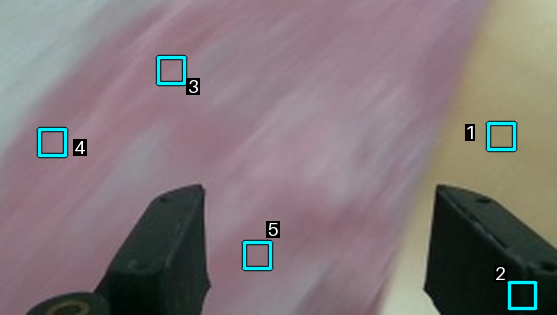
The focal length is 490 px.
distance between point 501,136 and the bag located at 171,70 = 117 millimeters
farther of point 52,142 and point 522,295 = Point 52,142
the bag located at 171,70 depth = 175 millimeters
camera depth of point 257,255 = 148 millimeters
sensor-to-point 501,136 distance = 168 millimeters
